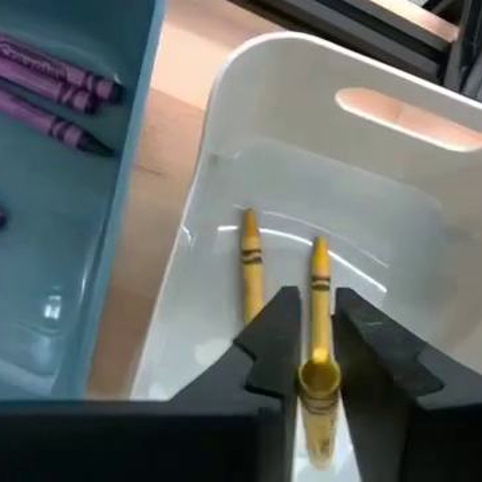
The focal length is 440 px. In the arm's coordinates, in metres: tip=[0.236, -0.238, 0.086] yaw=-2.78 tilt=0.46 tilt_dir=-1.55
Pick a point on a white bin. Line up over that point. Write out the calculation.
White bin: at (466, 228)
Where the gripper would land: (276, 294)
Offset right in the picture ~ 0.086 m
Offset up in the picture ~ 0.030 m
Picture right, in the arm's axes = (cos(yaw), sin(yaw)) = (cos(-2.78), sin(-2.78)) = (-0.935, -0.354)
Picture up, in the arm's axes = (-sin(yaw), cos(yaw)) = (0.354, -0.935)
Move = offset right * picture right + offset up * picture up = 0.086 * (-0.935, -0.354) + 0.030 * (0.354, -0.935) = (-0.070, -0.058) m
Target = tip + move = (0.236, -0.238) + (-0.070, -0.058) = (0.166, -0.296) m
Length of the move = sqrt((-0.070)**2 + (-0.058)**2) = 0.091 m
Already lined up (within 0.02 m)? 0.091 >= 0.02, so no
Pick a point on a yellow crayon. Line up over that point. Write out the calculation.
Yellow crayon: at (252, 247)
Where the gripper would land: (276, 294)
Offset right in the picture ~ -0.012 m
Offset up in the picture ~ 0.022 m
Picture right, in the arm's axes = (cos(yaw), sin(yaw)) = (cos(-2.78), sin(-2.78)) = (-0.935, -0.354)
Picture up, in the arm's axes = (-sin(yaw), cos(yaw)) = (0.354, -0.935)
Move = offset right * picture right + offset up * picture up = -0.012 * (-0.935, -0.354) + 0.022 * (0.354, -0.935) = (0.019, -0.016) m
Target = tip + move = (0.236, -0.238) + (0.019, -0.016) = (0.255, -0.254) m
Length of the move = sqrt(0.019**2 + (-0.016)**2) = 0.025 m
Already lined up (within 0.02 m)? 0.025 >= 0.02, so no
